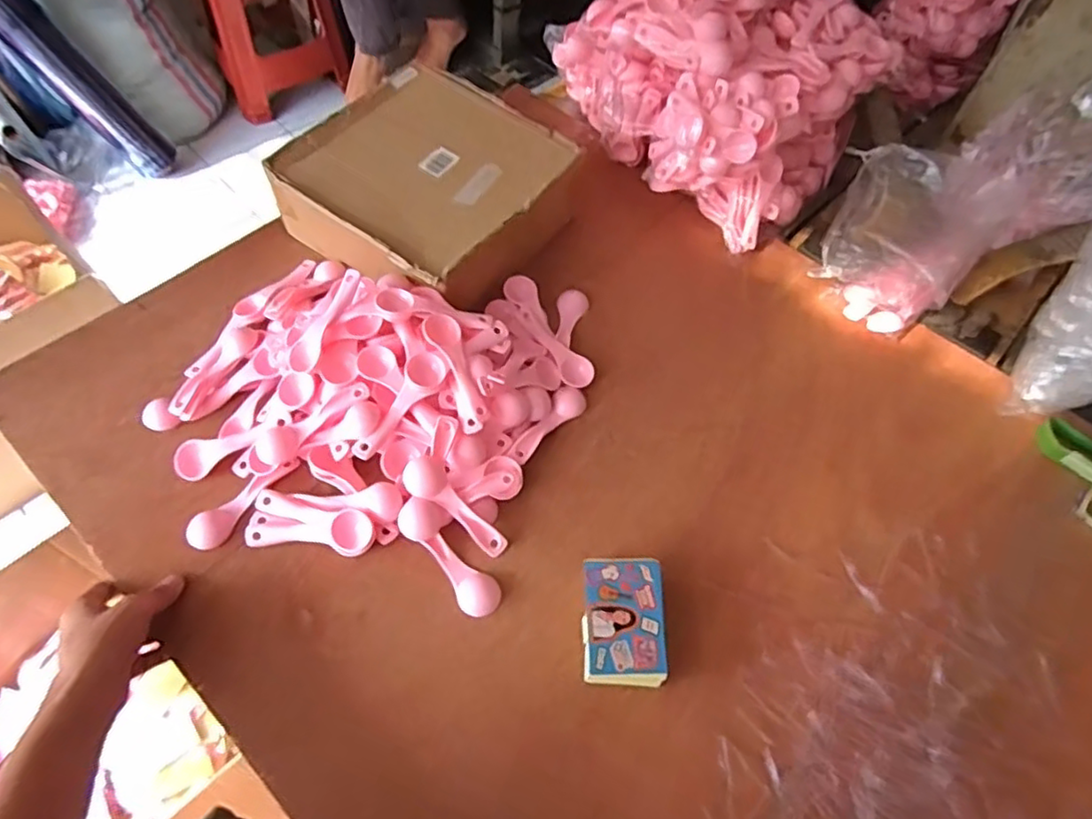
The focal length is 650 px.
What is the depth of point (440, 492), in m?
0.57
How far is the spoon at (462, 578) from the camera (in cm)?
56.4
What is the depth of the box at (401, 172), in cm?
77.8
